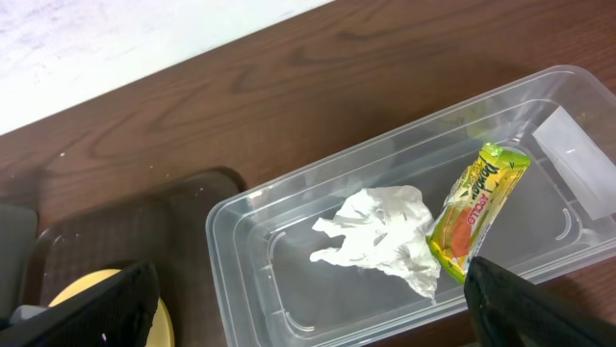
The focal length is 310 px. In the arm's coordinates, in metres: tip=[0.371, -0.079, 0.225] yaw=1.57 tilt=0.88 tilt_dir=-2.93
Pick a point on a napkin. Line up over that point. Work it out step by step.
Napkin: at (379, 236)
Going straight down, the gripper lands at: (364, 306)
Offset right in the picture ≈ 0.020 m
Offset up in the picture ≈ 0.059 m
Picture right, in the arm's axes = (cos(yaw), sin(yaw)) = (cos(1.57), sin(1.57)) = (0.001, 1.000)
Picture up, in the arm's axes = (-sin(yaw), cos(yaw)) = (-1.000, 0.001)
Move = offset right × picture right + offset up × picture up = 0.020 × (0.001, 1.000) + 0.059 × (-1.000, 0.001) = (-0.059, 0.020) m
Goal = tip + move = (0.371, -0.079) + (-0.059, 0.020) = (0.312, -0.059) m
Distance to move = √((-0.059)² + 0.020²) = 0.062 m
Lined up before the move (within 0.02 m)? 0.062 ≥ 0.02, so no
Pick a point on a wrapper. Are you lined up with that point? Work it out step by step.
Wrapper: at (477, 208)
Going straight down, the gripper lands at: (364, 306)
Offset right in the picture ≈ 0.110 m
Offset up in the picture ≈ 0.081 m
Picture right, in the arm's axes = (cos(yaw), sin(yaw)) = (cos(1.57), sin(1.57)) = (0.001, 1.000)
Picture up, in the arm's axes = (-sin(yaw), cos(yaw)) = (-1.000, 0.001)
Move = offset right × picture right + offset up × picture up = 0.110 × (0.001, 1.000) + 0.081 × (-1.000, 0.001) = (-0.081, 0.110) m
Goal = tip + move = (0.371, -0.079) + (-0.081, 0.110) = (0.290, 0.031) m
Distance to move = √((-0.081)² + 0.110²) = 0.137 m
Lined up (within 0.02 m)? 0.137 ≥ 0.02, so no
